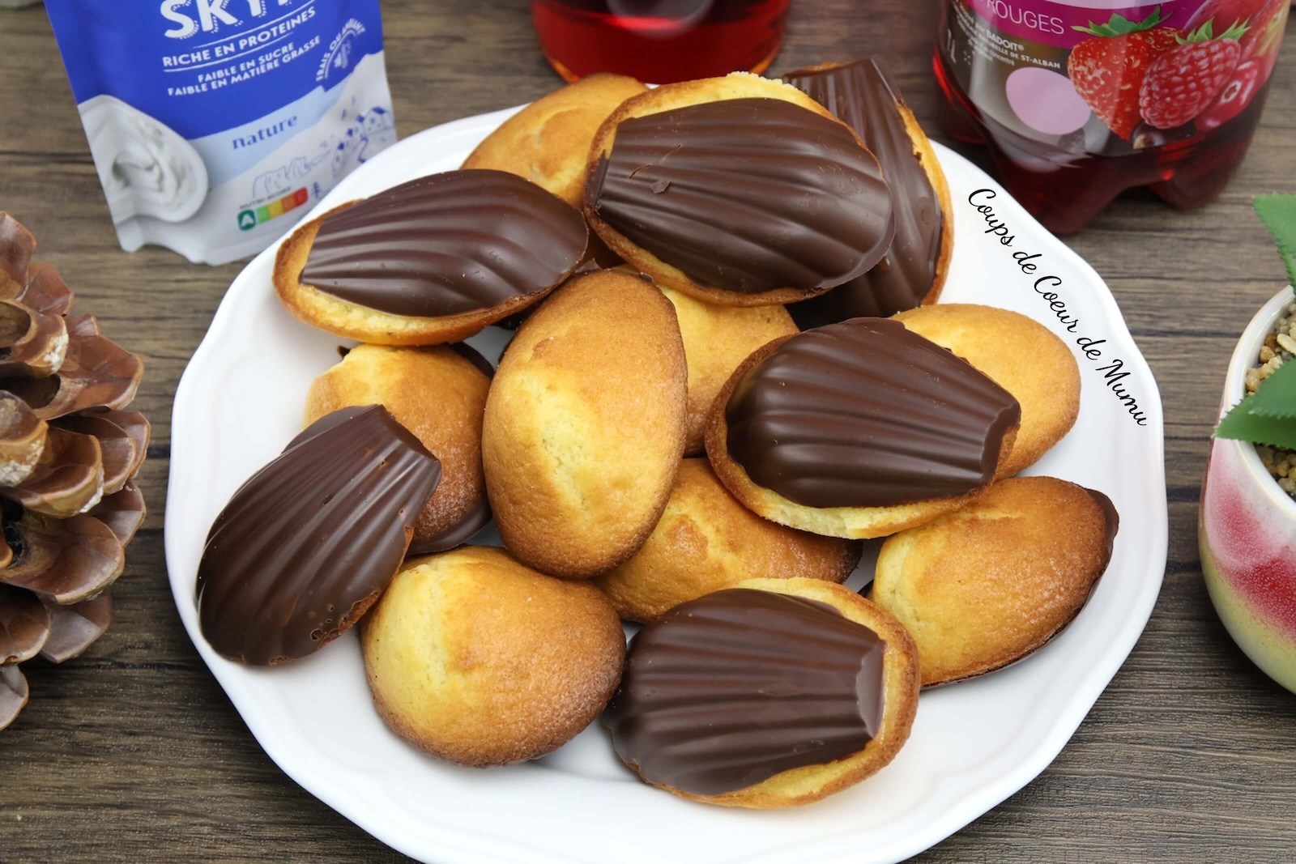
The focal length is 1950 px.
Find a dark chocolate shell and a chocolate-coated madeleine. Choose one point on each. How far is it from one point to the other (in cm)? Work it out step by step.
Dark chocolate shell: at (747, 194), depth ≈ 46.6 cm
Chocolate-coated madeleine: at (765, 693), depth ≈ 41.9 cm
Offset in the image plane ≈ 11.3 cm
Depth offset = 46.6 - 41.9 = 4.7 cm
Distance = √(offset in the image plane² + depth offset²) = √(11.3² + 4.7²) = 12.2 cm
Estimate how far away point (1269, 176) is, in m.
0.587
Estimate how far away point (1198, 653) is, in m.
0.476
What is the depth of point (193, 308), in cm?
55.2
